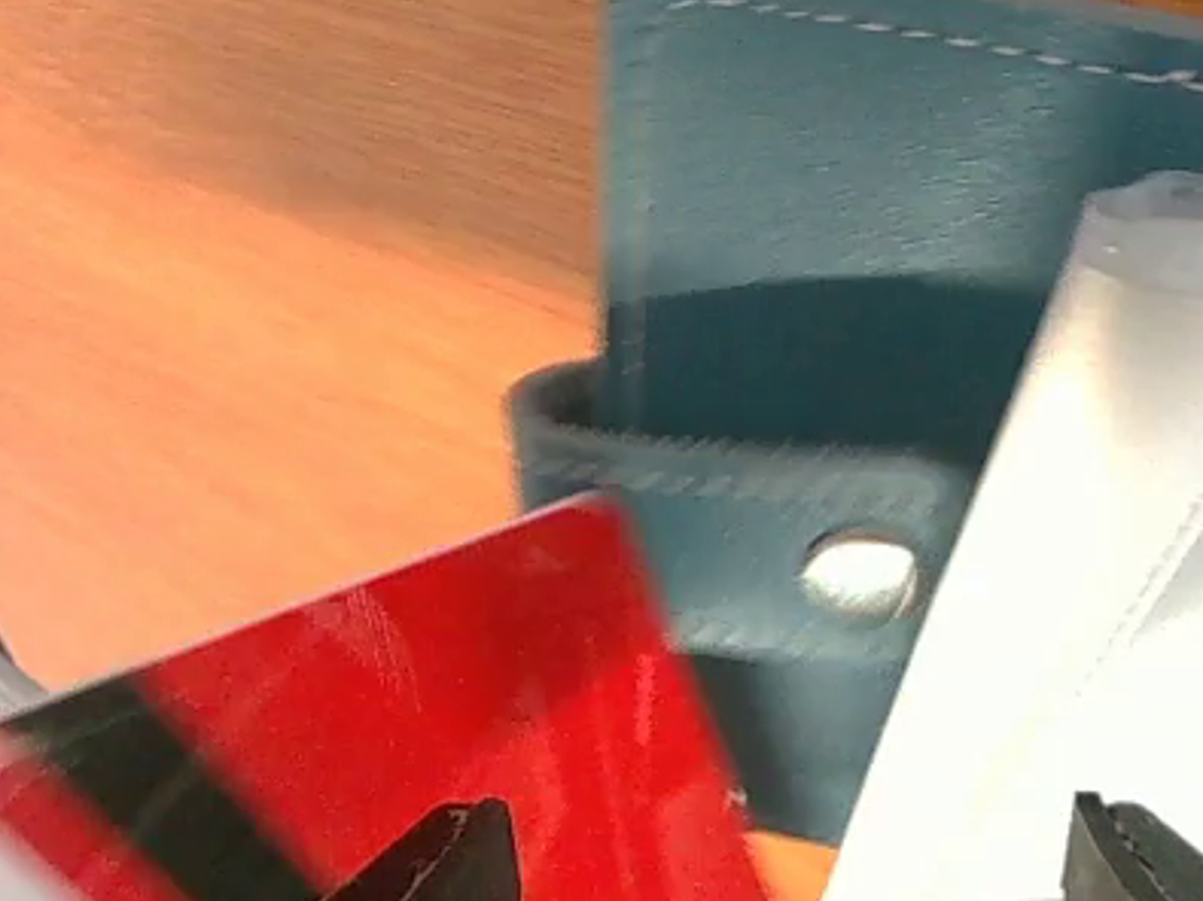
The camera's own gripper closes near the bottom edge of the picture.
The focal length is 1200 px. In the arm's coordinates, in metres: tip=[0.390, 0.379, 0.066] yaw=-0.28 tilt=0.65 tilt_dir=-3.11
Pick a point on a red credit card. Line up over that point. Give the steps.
Red credit card: at (205, 789)
Spot straight below the gripper: (1071, 523)
Error right in the image ~ -0.040 m
Error up in the image ~ 0.005 m (as if seen from straight overhead; perspective puts the point's pixel below the landing spot)
Image right, in the arm's axes = (cos(yaw), sin(yaw)) = (cos(-0.28), sin(-0.28)) = (0.961, -0.276)
Image up, in the arm's axes = (-sin(yaw), cos(yaw)) = (0.276, 0.961)
Move = error right * image right + error up * image up = -0.040 * (0.961, -0.276) + 0.005 * (0.276, 0.961) = (-0.037, 0.016) m
New position = tip + move = (0.390, 0.379) + (-0.037, 0.016) = (0.353, 0.395) m
Distance to move = sqrt((-0.037)**2 + 0.016**2) = 0.040 m
Lined up before the move (within 0.02 m)? 0.040 >= 0.02, so no
